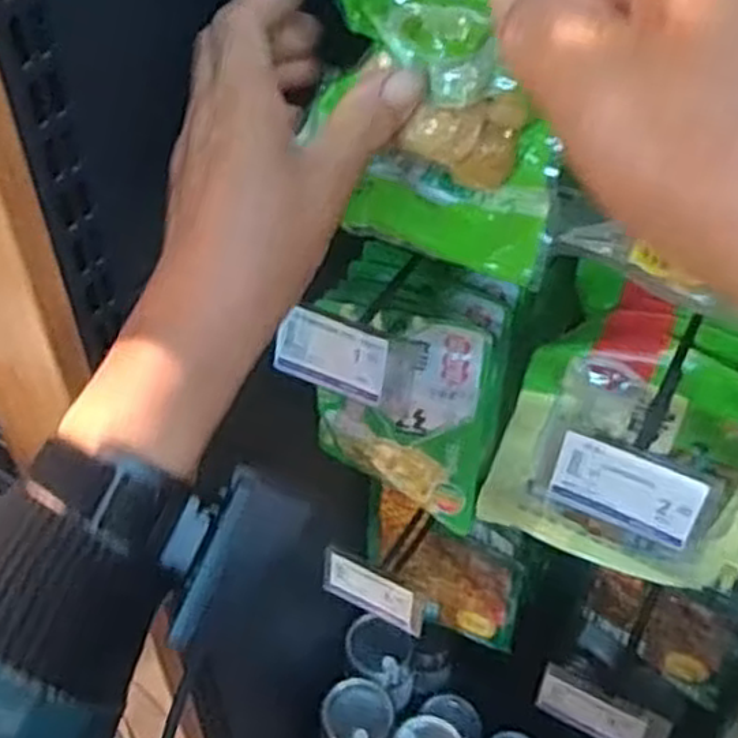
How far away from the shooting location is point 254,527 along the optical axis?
2.798ft

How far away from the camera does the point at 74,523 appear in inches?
12.84

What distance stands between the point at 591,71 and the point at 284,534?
2.354 feet

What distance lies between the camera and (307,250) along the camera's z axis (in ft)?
1.17

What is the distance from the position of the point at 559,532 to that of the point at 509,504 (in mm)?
39

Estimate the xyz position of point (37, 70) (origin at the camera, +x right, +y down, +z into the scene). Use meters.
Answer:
(-0.124, -0.111, 0.340)

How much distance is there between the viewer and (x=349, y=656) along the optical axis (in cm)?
91.9

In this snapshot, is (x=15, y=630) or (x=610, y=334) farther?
(x=610, y=334)

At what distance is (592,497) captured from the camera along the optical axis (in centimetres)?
44.3

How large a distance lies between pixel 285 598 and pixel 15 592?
574 millimetres

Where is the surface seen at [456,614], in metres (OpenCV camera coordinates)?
(0.077, 0.220, 0.840)

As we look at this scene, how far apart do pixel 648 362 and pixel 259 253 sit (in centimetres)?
26.3

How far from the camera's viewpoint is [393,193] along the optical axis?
41.8cm

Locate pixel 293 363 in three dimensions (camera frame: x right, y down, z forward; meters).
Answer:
(-0.041, -0.003, 0.502)

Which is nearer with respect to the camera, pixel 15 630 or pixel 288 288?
pixel 15 630

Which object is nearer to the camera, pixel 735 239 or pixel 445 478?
pixel 735 239

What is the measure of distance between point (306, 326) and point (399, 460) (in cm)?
13.9

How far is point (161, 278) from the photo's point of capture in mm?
357

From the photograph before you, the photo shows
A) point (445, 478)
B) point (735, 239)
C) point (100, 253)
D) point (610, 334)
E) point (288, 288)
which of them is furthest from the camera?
point (445, 478)

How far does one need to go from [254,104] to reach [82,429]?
0.14 metres

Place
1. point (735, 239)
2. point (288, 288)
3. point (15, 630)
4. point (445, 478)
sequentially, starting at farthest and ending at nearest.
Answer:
point (445, 478) > point (288, 288) > point (15, 630) > point (735, 239)

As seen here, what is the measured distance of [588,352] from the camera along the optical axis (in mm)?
532

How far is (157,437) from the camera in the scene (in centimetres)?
33.6
